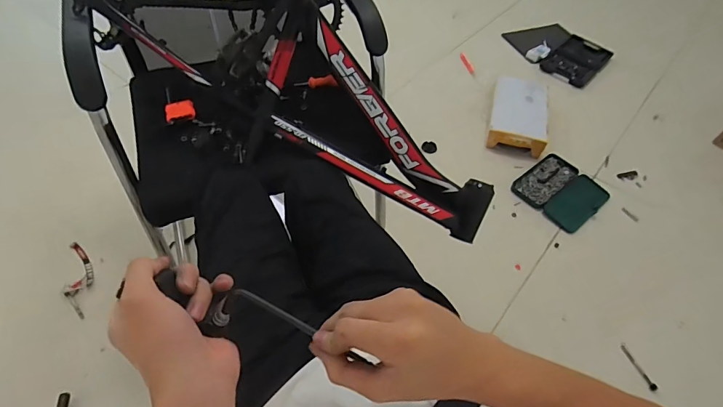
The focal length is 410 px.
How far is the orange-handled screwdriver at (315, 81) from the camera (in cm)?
91.6
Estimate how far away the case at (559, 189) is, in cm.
136.1
